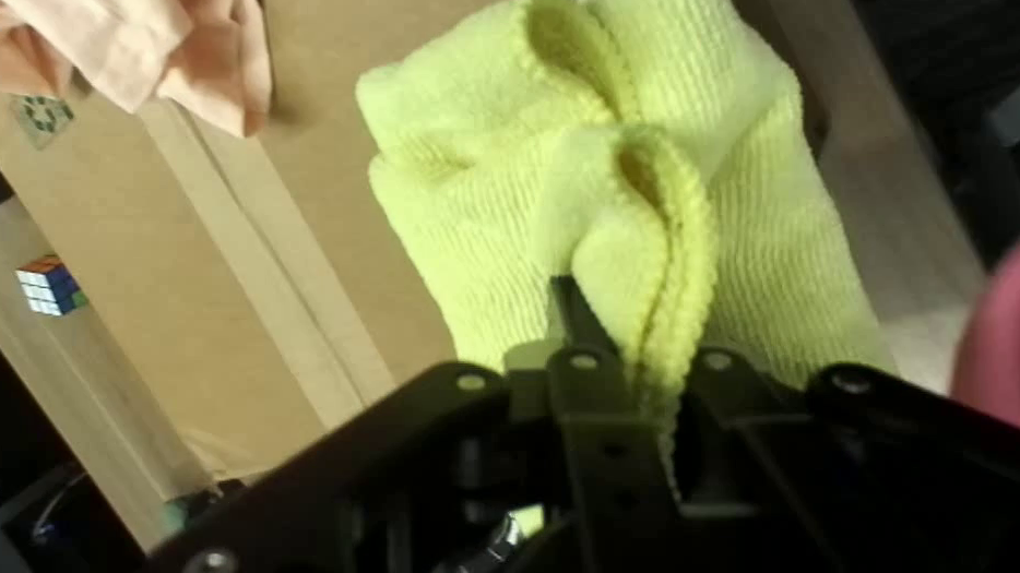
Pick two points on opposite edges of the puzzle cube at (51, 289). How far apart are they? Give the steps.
Real size: about 7.3 cm
Edges: (38, 260), (63, 314)
Apparent size = sqrt((63 - 38)^2 + (314 - 260)^2) = 60 px
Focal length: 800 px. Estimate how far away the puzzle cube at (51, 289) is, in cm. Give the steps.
Distance from the camera = focal length * real size / apparent size = 800 * 7.3 / 60 = 97.3 cm
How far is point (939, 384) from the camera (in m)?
0.520
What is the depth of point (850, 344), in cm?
13.3
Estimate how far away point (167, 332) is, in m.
0.456
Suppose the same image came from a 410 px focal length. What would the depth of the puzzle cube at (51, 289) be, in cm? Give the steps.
Distance from the camera = focal length * real size / apparent size = 410 * 7.3 / 60 = 49.9 cm
